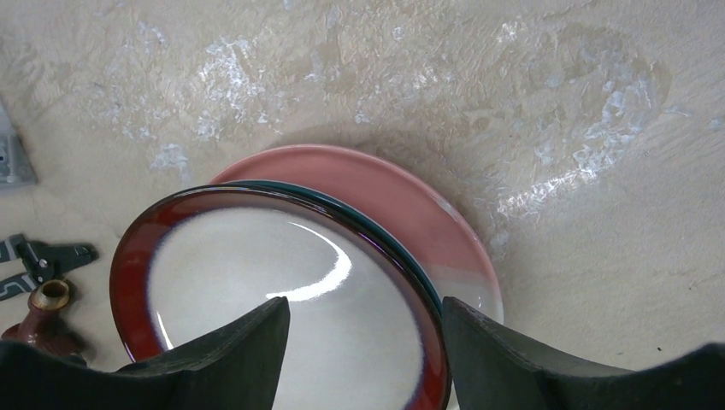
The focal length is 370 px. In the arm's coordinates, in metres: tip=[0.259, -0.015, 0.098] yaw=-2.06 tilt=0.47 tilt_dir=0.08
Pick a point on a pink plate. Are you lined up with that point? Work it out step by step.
Pink plate: at (385, 184)
Spot straight below the gripper: (380, 264)
Error right in the image ≈ -0.004 m
Error up in the image ≈ 0.031 m
Image right, in the arm's axes = (cos(yaw), sin(yaw)) = (cos(-2.06), sin(-2.06)) = (-0.470, -0.883)
Image up, in the arm's axes = (-sin(yaw), cos(yaw)) = (0.883, -0.470)
Move = error right * image right + error up * image up = -0.004 * (-0.470, -0.883) + 0.031 * (0.883, -0.470) = (0.029, -0.011) m
Goal = tip + move = (0.259, -0.015) + (0.029, -0.011) = (0.288, -0.026) m
Distance to move = sqrt(0.029^2 + (-0.011)^2) = 0.031 m
Lined up (within 0.02 m)? 0.031 >= 0.02, so no
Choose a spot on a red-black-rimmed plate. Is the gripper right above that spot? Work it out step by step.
Red-black-rimmed plate: at (282, 282)
Spot straight below the gripper: (380, 264)
Error right in the image ≈ -0.057 m
Error up in the image ≈ -0.023 m
Image right, in the arm's axes = (cos(yaw), sin(yaw)) = (cos(-2.06), sin(-2.06)) = (-0.470, -0.883)
Image up, in the arm's axes = (-sin(yaw), cos(yaw)) = (0.883, -0.470)
Move = error right * image right + error up * image up = -0.057 * (-0.470, -0.883) + (-0.023) * (0.883, -0.470) = (0.006, 0.061) m
Goal = tip + move = (0.259, -0.015) + (0.006, 0.061) = (0.265, 0.046) m
Distance to move = sqrt(0.006^2 + 0.061^2) = 0.061 m
Lined up (within 0.02 m)? 0.061 >= 0.02, so no
